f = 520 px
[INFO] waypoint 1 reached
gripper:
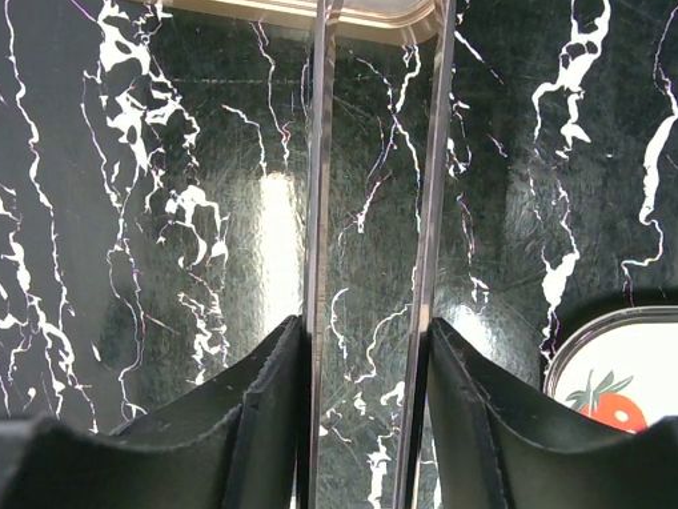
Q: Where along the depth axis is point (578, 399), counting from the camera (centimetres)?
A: About 25.2cm
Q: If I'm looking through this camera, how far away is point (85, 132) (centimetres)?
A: About 28.5cm
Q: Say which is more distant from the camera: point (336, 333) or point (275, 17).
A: Point (336, 333)
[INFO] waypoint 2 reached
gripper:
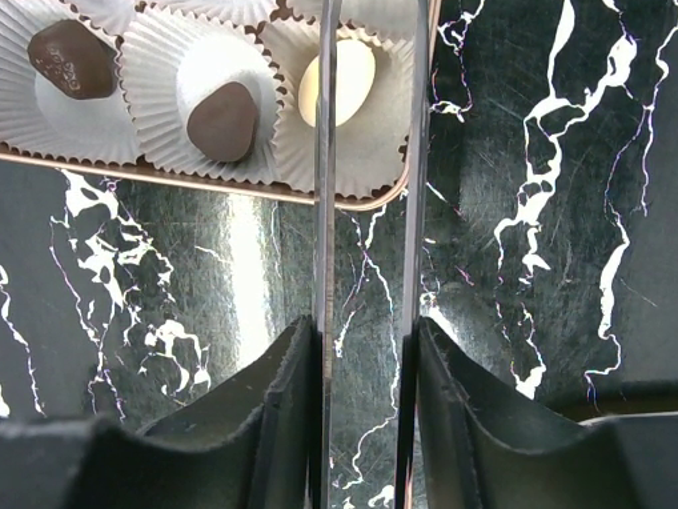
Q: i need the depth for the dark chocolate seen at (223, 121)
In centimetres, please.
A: About 22.8cm
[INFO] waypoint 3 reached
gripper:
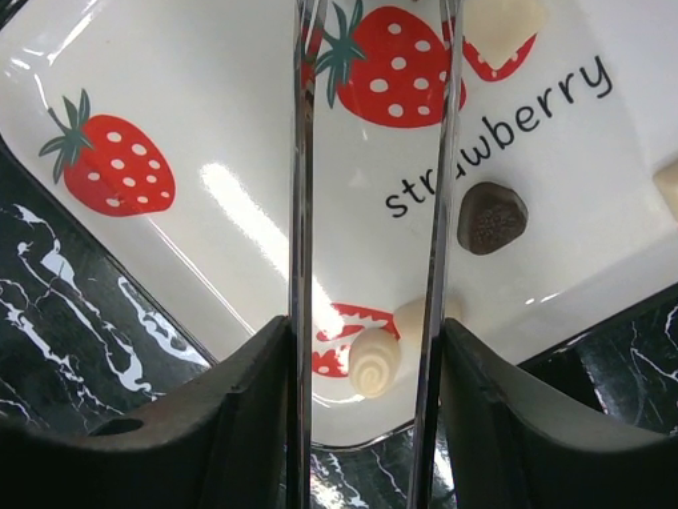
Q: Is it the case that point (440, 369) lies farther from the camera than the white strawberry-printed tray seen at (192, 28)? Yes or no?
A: No
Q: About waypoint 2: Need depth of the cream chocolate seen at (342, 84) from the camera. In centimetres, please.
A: About 21.7cm
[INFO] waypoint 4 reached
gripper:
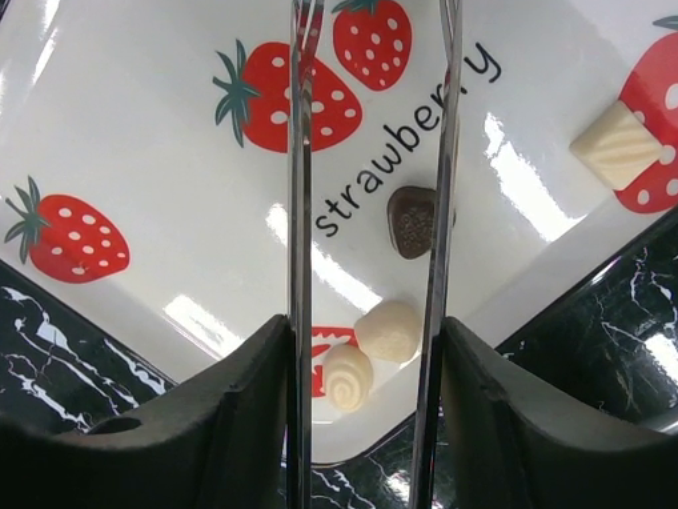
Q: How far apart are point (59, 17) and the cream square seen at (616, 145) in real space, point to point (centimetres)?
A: About 23.5cm
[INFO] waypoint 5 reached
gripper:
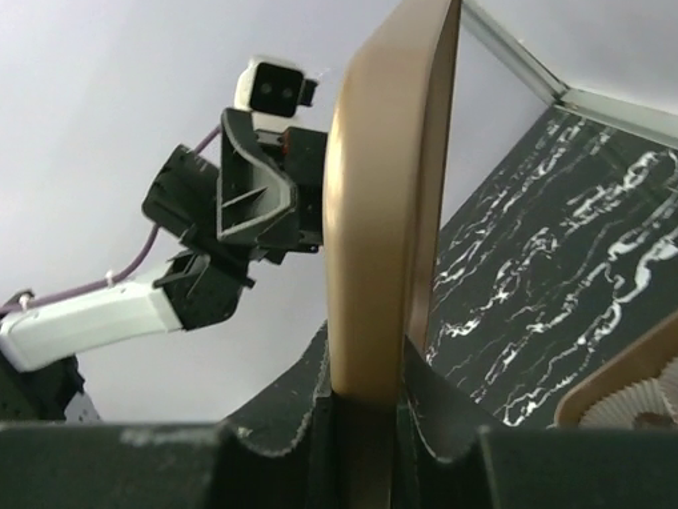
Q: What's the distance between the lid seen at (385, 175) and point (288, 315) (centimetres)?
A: About 85.6cm
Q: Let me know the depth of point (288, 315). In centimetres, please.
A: About 92.0cm
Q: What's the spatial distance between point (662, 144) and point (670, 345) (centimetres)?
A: About 25.7cm
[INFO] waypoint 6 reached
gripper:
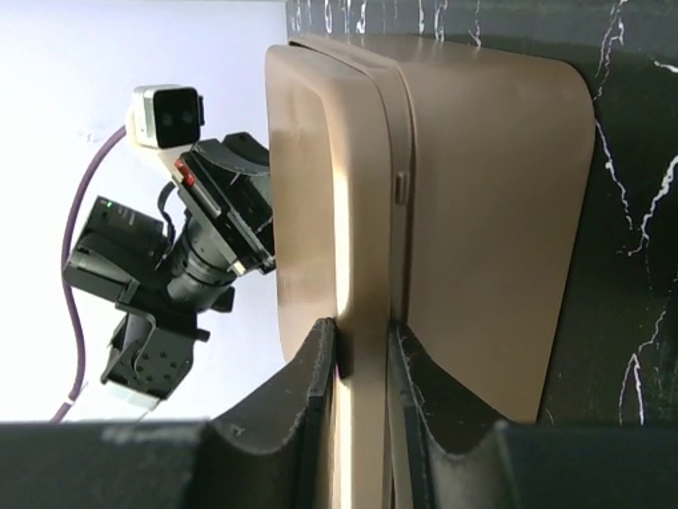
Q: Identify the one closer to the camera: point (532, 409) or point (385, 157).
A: Point (385, 157)
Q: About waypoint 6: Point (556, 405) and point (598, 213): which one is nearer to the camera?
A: Point (598, 213)
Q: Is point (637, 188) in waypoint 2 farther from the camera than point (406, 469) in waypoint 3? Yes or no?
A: No
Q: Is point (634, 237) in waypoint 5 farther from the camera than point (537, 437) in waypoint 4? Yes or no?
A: Yes
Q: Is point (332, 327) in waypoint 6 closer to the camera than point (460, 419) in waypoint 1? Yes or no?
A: No
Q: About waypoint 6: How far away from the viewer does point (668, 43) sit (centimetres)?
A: About 11.2cm
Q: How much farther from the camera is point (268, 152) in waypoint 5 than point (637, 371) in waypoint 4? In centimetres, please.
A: 15.3cm
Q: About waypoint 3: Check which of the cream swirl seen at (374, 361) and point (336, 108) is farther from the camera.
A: The cream swirl seen at (374, 361)
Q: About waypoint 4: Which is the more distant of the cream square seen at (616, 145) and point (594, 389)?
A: Point (594, 389)
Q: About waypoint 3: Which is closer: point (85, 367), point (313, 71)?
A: Point (313, 71)
